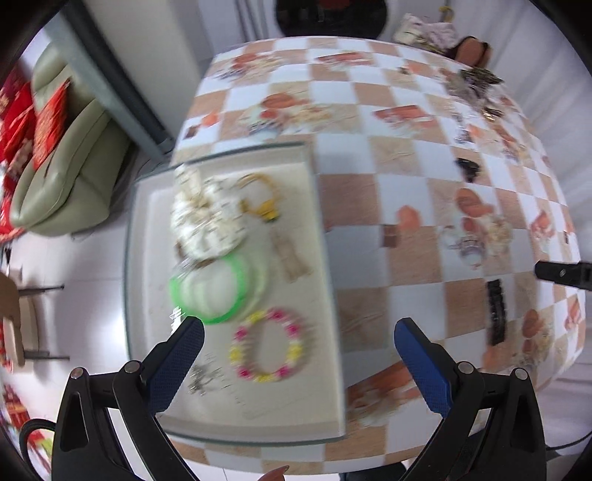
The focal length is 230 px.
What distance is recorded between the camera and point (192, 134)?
27.1cm

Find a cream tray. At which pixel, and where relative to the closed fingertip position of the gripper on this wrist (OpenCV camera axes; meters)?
[155, 259], offset (-0.164, -0.028, 0.096)

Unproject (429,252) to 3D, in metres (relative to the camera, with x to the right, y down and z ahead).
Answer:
(0.140, -0.001, 0.218)

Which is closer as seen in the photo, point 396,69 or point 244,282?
point 244,282

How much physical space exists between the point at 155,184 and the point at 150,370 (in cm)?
24.8

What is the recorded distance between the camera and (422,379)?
0.072 metres

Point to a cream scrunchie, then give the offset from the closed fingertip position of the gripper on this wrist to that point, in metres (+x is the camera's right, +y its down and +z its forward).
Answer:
(207,218), offset (-0.080, -0.065, 0.060)

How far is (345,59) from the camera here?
0.300 metres

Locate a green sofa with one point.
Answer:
(66, 166)

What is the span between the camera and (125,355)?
0.719 m

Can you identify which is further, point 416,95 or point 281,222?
point 416,95

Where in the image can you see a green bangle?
(210, 292)

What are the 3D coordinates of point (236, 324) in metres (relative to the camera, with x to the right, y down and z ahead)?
(-0.059, 0.068, 0.205)

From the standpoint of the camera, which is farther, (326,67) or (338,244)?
(326,67)

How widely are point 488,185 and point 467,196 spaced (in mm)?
61

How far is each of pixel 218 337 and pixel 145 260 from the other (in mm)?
128

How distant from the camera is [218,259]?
0.723 ft

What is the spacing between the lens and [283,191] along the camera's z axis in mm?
237

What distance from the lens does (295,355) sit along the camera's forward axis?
193 mm

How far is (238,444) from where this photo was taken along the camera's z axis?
0.149 m

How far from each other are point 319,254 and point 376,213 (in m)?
0.077
